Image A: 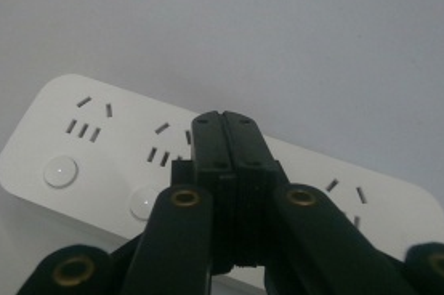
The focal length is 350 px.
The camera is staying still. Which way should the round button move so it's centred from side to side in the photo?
right

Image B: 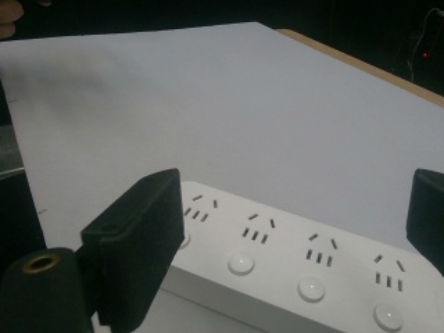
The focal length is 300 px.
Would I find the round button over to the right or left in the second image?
right

